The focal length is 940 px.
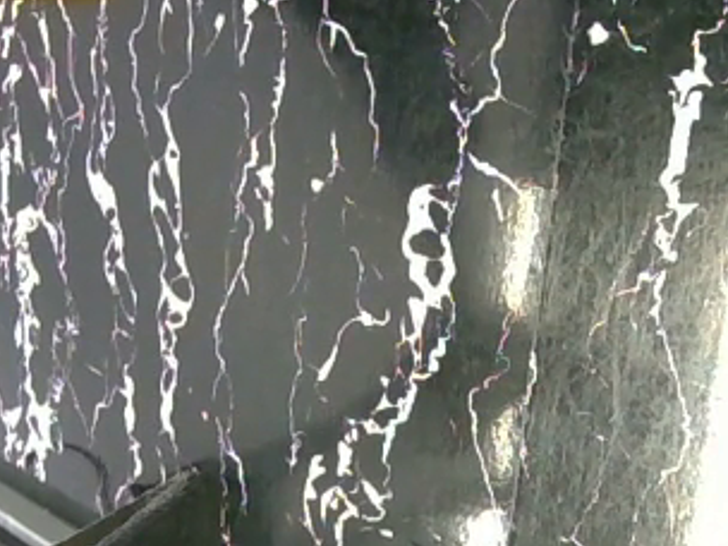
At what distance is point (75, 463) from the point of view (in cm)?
54.2

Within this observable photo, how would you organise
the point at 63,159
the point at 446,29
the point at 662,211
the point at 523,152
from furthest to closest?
the point at 63,159, the point at 446,29, the point at 523,152, the point at 662,211

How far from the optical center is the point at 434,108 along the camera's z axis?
1.118 feet

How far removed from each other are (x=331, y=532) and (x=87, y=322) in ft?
0.65

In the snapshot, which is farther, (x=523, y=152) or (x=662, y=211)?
(x=523, y=152)

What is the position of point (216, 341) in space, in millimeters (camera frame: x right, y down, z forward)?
(-66, 32, 441)

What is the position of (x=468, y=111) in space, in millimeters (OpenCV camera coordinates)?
(37, -56, 330)

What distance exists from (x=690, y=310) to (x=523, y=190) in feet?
0.24

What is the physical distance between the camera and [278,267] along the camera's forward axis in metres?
0.41

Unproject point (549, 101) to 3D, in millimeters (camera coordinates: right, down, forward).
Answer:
(61, -55, 306)

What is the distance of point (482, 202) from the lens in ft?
1.07

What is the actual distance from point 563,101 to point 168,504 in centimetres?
21.4

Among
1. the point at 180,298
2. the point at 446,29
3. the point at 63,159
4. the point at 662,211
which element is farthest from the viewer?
the point at 63,159

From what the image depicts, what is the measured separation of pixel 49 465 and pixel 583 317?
1.242 ft

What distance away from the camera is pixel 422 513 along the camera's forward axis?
35.7 centimetres

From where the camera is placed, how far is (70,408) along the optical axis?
1.774 ft

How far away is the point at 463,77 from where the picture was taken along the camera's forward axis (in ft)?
1.09

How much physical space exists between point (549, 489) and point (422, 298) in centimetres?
8.5

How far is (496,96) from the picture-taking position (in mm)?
321

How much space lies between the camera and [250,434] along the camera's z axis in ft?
1.41

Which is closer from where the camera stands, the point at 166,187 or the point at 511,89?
the point at 511,89

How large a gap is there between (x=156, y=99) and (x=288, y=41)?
0.09 m

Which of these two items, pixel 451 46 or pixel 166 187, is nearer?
pixel 451 46
